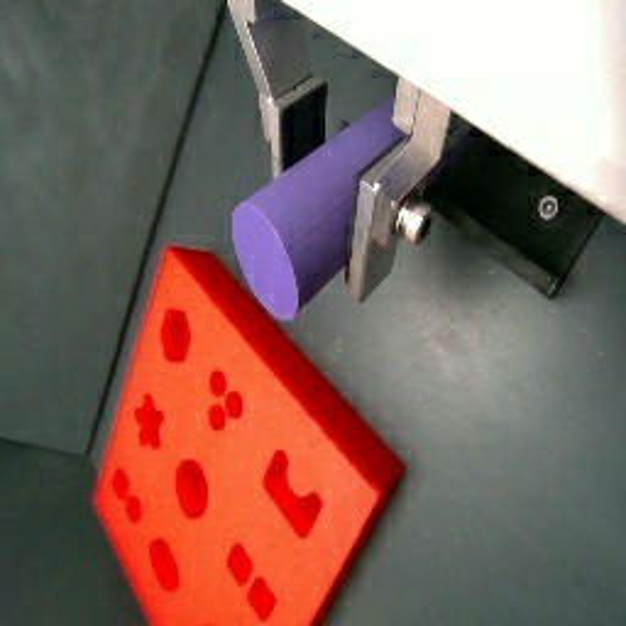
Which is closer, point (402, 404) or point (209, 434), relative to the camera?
point (402, 404)

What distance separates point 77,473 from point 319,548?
0.38m

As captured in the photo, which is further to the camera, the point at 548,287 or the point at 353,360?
the point at 353,360

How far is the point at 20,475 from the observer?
450 mm

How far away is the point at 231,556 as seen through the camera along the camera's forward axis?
29.4 centimetres

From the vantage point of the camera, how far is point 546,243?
0.698ft

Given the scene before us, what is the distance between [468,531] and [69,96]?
428 mm

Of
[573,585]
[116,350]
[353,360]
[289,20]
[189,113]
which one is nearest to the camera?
[289,20]

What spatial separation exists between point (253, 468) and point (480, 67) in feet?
0.83

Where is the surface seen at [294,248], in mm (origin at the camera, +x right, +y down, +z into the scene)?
(-4, -17, 129)

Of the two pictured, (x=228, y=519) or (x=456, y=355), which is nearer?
(x=456, y=355)

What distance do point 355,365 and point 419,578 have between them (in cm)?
11.8

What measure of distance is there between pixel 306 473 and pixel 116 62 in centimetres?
32.3

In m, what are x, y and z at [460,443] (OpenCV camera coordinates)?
(0.101, 0.062, 0.247)

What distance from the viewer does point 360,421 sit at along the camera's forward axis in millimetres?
278

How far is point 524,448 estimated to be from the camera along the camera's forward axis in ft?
0.74

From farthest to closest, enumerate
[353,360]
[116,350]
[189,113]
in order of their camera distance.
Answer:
[116,350] → [189,113] → [353,360]

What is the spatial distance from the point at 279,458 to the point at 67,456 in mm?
358

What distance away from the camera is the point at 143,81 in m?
0.36

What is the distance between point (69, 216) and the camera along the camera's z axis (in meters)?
0.39

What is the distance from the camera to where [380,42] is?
0.07 m

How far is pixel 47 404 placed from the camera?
0.46 metres

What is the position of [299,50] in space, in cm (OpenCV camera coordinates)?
(-0.2, -7.4, 14.1)
